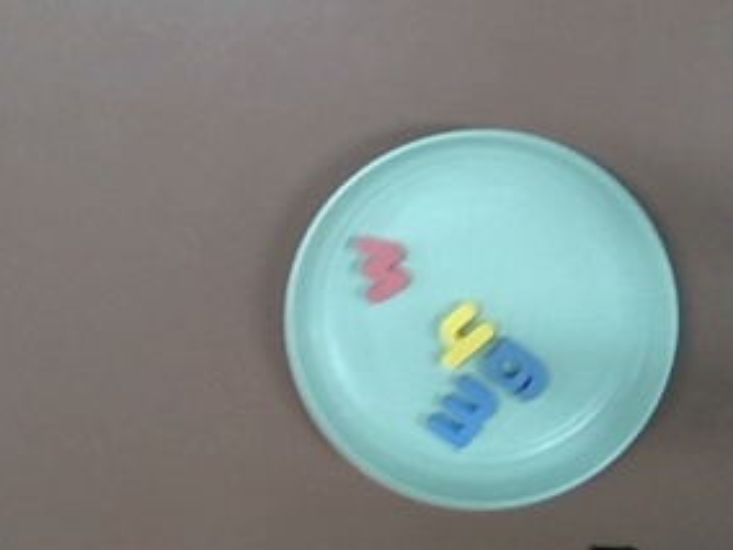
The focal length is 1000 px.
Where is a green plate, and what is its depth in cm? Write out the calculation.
Location: (499, 406)
Endpoints: (285, 318), (677, 318)
Size in the image = 677 - 285 = 392 px
True size ≈ 20.0 cm
Distance = focal length · true size / size in the image = 1000 · 20.0 / 392 = 51.0 cm
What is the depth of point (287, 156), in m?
0.536
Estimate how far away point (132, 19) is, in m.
0.533
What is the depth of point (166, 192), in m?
0.545
